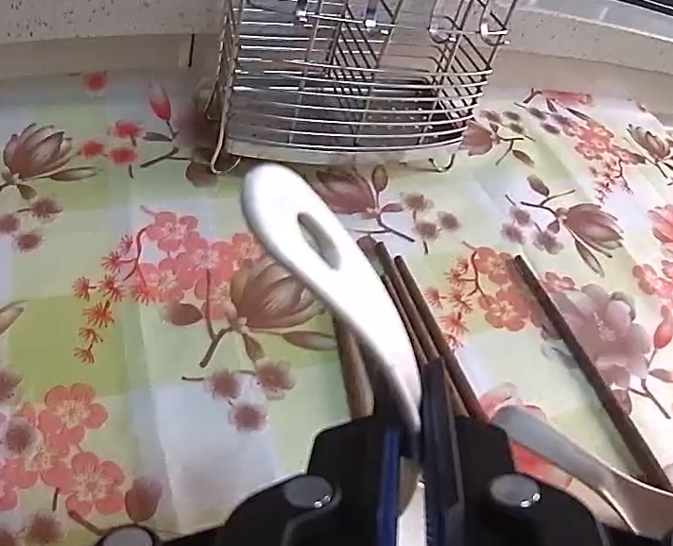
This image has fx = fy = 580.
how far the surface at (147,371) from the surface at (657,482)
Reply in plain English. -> Roughly 25.9 cm.
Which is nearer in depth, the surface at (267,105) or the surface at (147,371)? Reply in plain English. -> Closer: the surface at (147,371)
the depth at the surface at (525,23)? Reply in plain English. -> I'd say 39.8 cm.
